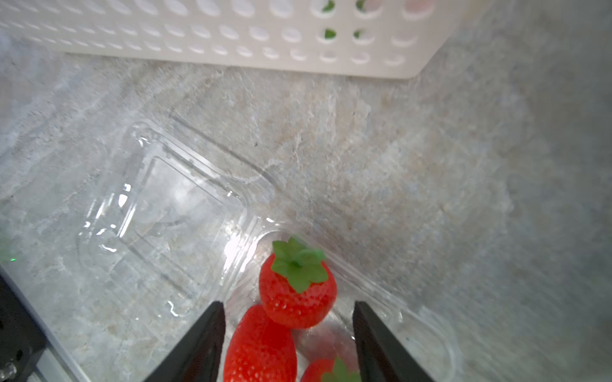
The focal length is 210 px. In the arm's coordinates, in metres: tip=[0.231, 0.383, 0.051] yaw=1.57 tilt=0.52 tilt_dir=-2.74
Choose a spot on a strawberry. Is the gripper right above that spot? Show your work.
Strawberry: at (260, 358)
Going straight down, the gripper lands at: (294, 310)
Error right in the image ≈ -0.019 m
Error up in the image ≈ -0.028 m
Image right, in the arm's axes = (cos(yaw), sin(yaw)) = (cos(1.57), sin(1.57)) = (0.001, 1.000)
Image up, in the arm's axes = (-sin(yaw), cos(yaw)) = (-1.000, 0.001)
Move = error right * image right + error up * image up = -0.019 * (0.001, 1.000) + (-0.028) * (-1.000, 0.001) = (0.028, -0.019) m
Goal = tip + move = (0.231, 0.383) + (0.028, -0.019) = (0.259, 0.364) m
Distance to move = sqrt(0.028^2 + (-0.019)^2) = 0.034 m
Lined up (within 0.02 m)? 0.034 >= 0.02, so no
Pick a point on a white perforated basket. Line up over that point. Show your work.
White perforated basket: at (370, 37)
Going straight down, the gripper lands at: (294, 310)
Error right in the image ≈ 0.032 m
Error up in the image ≈ 0.108 m
Image right, in the arm's axes = (cos(yaw), sin(yaw)) = (cos(1.57), sin(1.57)) = (0.001, 1.000)
Image up, in the arm's axes = (-sin(yaw), cos(yaw)) = (-1.000, 0.001)
Move = error right * image right + error up * image up = 0.032 * (0.001, 1.000) + 0.108 * (-1.000, 0.001) = (-0.108, 0.032) m
Goal = tip + move = (0.231, 0.383) + (-0.108, 0.032) = (0.123, 0.415) m
Distance to move = sqrt((-0.108)^2 + 0.032^2) = 0.113 m
Lined up already (within 0.02 m)? 0.113 >= 0.02, so no
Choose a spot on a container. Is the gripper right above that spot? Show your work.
Container: at (175, 237)
Going straight down, the gripper lands at: (294, 310)
Error right in the image ≈ -0.095 m
Error up in the image ≈ 0.019 m
Image right, in the arm's axes = (cos(yaw), sin(yaw)) = (cos(1.57), sin(1.57)) = (0.001, 1.000)
Image up, in the arm's axes = (-sin(yaw), cos(yaw)) = (-1.000, 0.001)
Move = error right * image right + error up * image up = -0.095 * (0.001, 1.000) + 0.019 * (-1.000, 0.001) = (-0.019, -0.095) m
Goal = tip + move = (0.231, 0.383) + (-0.019, -0.095) = (0.212, 0.288) m
Distance to move = sqrt((-0.019)^2 + (-0.095)^2) = 0.097 m
Lined up (within 0.02 m)? 0.097 >= 0.02, so no
